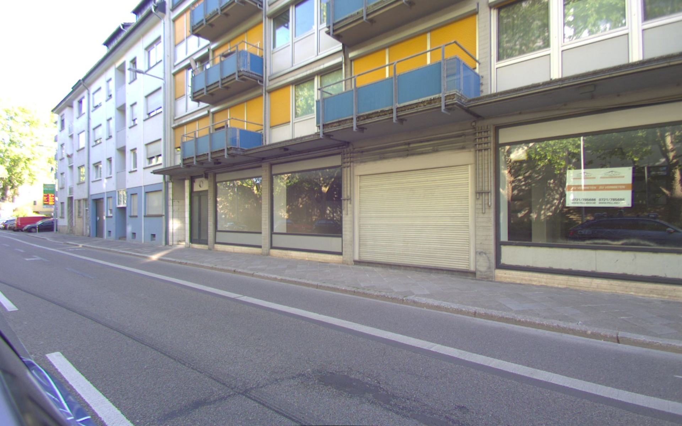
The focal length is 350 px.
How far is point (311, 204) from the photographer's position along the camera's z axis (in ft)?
66.6

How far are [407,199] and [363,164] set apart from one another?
177cm

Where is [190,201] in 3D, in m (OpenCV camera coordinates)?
(-7.01, -0.50, 17.16)

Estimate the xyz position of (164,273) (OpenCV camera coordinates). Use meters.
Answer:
(-5.08, 1.78, 10.52)

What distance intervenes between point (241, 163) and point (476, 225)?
9.61 metres

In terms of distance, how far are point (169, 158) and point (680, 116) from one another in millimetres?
19319

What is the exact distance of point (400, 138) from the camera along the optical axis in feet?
30.6

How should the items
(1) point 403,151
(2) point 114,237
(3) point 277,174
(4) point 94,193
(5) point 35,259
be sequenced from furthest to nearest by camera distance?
(4) point 94,193 → (2) point 114,237 → (5) point 35,259 → (3) point 277,174 → (1) point 403,151

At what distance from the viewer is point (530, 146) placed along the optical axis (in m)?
7.89

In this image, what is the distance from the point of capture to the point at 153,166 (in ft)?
65.4

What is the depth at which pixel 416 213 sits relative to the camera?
914 cm

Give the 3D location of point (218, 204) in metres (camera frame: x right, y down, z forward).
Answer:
(-5.28, -0.33, 15.93)

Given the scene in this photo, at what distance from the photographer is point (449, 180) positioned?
8543mm

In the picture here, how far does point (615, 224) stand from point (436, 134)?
1442 centimetres

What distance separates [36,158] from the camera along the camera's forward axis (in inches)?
2955

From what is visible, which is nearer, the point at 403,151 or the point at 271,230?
the point at 403,151

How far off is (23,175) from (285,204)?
281 ft

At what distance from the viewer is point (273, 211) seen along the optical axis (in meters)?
13.1

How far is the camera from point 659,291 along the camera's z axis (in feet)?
19.8

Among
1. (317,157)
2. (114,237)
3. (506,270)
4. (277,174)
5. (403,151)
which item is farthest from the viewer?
(114,237)

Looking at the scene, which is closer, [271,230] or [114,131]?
[271,230]

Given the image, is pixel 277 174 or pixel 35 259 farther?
pixel 35 259

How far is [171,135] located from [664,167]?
2060 centimetres
